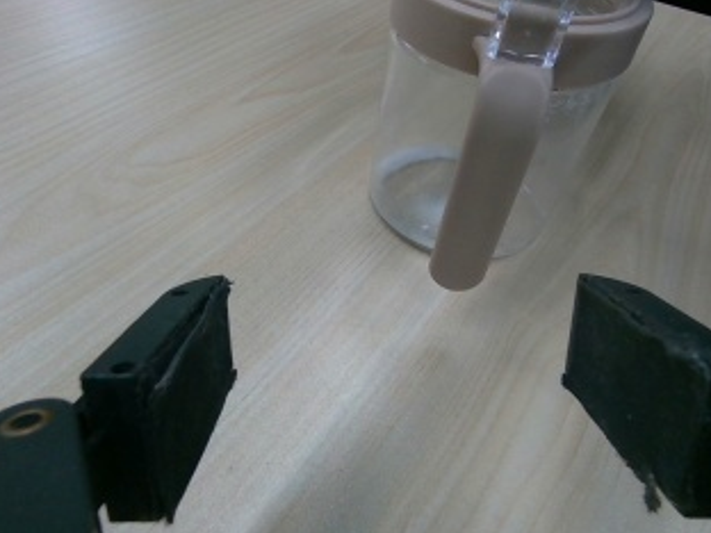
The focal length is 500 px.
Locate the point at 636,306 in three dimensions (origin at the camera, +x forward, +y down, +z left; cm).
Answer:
(8.2, 0.7, -4.8)

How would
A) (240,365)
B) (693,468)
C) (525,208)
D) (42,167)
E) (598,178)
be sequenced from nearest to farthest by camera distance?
(693,468)
(240,365)
(525,208)
(42,167)
(598,178)

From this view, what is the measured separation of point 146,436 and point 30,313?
0.433 feet

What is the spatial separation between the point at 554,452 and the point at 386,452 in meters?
0.05

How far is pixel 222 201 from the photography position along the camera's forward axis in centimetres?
21.2

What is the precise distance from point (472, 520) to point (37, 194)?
20.5 cm

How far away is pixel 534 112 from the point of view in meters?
0.12

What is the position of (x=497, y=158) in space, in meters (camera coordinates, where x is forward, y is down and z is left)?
(0.126, -0.028, -0.036)

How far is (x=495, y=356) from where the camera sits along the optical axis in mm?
170

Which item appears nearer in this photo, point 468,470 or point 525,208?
point 468,470

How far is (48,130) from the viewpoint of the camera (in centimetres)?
23.5

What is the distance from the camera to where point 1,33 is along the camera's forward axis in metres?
0.29

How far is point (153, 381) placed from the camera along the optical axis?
0.220 feet

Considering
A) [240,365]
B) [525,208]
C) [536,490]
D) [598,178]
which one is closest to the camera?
[536,490]

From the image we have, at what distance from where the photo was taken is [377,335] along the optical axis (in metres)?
0.17

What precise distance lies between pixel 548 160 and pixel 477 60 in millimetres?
50

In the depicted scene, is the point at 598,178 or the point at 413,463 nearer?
the point at 413,463

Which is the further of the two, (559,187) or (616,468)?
(559,187)

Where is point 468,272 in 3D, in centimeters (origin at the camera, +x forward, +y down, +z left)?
(15.2, 0.2, -3.5)

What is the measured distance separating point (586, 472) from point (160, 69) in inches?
11.20

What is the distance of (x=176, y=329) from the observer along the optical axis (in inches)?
3.00

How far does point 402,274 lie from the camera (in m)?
0.19
